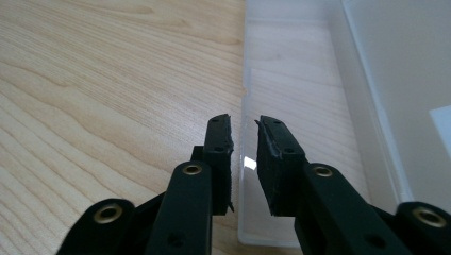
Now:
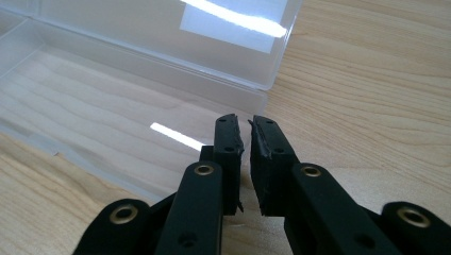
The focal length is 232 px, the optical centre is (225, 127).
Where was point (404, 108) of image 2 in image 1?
out of view
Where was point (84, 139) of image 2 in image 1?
hidden
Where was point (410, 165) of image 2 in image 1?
out of view
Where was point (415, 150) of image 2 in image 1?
out of view
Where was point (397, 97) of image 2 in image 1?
out of view
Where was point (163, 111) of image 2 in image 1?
hidden
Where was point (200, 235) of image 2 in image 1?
on the gripper
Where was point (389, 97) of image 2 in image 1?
out of view
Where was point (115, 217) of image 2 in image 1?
on the gripper
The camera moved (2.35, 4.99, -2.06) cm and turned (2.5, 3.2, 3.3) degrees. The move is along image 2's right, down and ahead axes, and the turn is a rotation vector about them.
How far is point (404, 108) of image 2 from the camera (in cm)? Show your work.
Same point in image 1: out of view, so can't triangulate
Depth ≈ 14.3 cm
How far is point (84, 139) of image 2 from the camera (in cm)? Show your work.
Same point in image 1: hidden, so can't triangulate
Depth ≈ 12.9 cm
